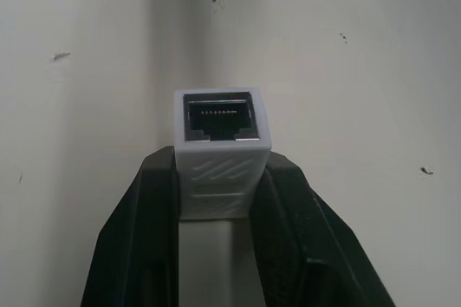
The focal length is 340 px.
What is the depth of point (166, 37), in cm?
13.3
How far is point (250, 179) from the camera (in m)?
0.079
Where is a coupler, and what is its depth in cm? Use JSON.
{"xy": [221, 151], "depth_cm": 7.3}
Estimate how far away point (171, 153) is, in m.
0.087
